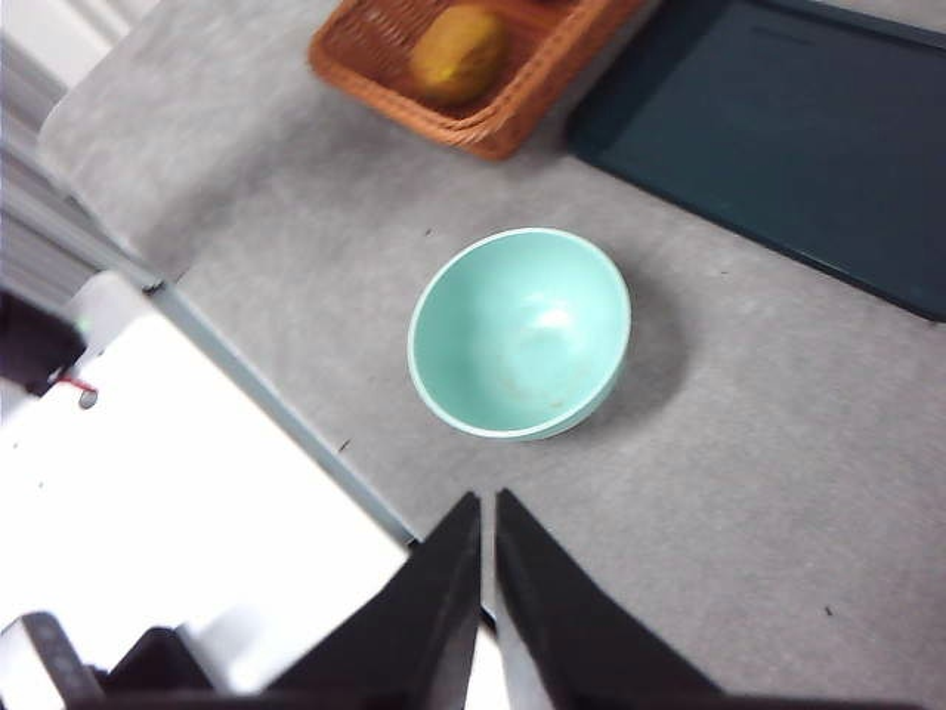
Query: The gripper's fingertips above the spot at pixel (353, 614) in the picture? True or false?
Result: True.
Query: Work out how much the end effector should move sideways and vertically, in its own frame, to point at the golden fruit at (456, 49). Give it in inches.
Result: Aligning the claw with the golden fruit at (456, 49) in the tool frame takes 0.8 inches to the left and 3.9 inches up.
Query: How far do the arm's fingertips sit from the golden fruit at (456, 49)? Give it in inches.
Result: It's 15.8 inches.
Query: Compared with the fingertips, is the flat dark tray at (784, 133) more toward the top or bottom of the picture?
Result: The flat dark tray at (784, 133) is closer to the top edge than the fingertips.
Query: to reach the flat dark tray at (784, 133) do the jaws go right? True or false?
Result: True.
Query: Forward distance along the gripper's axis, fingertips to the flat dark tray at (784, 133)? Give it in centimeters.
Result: Roughly 31.2 centimeters ahead of the tips.
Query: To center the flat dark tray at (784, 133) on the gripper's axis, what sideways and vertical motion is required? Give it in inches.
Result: It's 7.0 inches to the right and 2.0 inches up.
